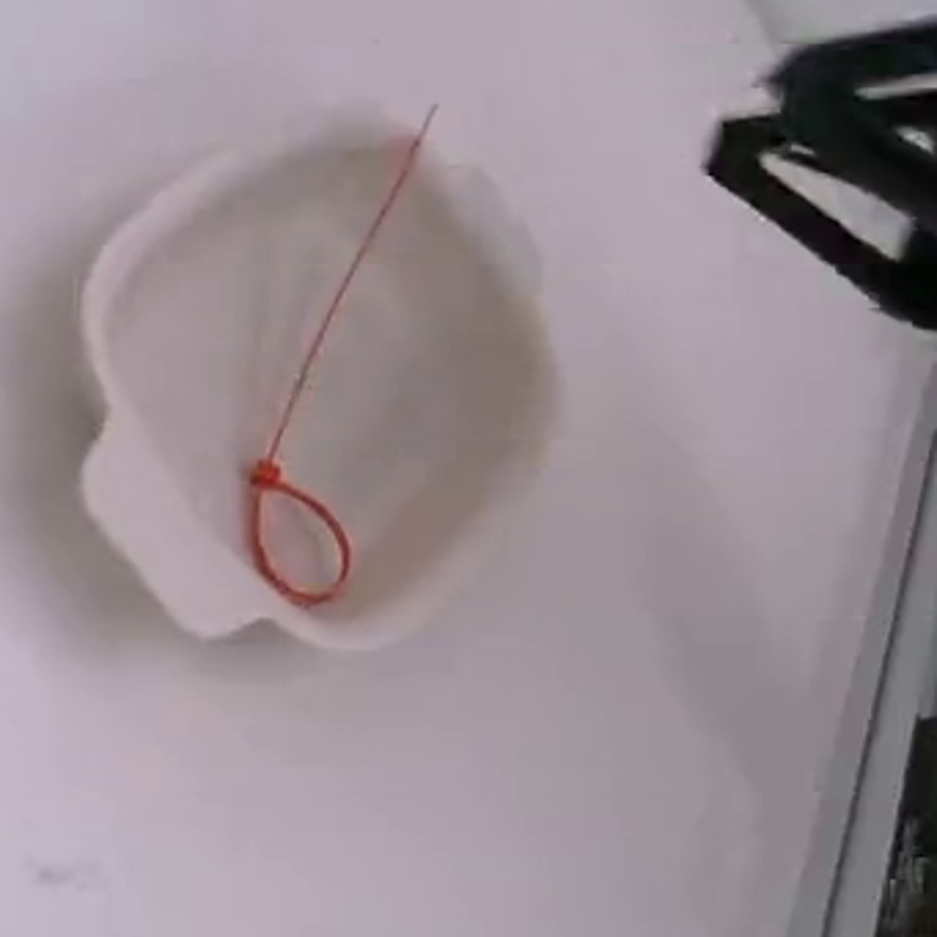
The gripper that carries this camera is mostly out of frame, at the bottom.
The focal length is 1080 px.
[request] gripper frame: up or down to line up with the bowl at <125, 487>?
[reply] down
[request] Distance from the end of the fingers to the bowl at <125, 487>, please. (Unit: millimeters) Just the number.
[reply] 186
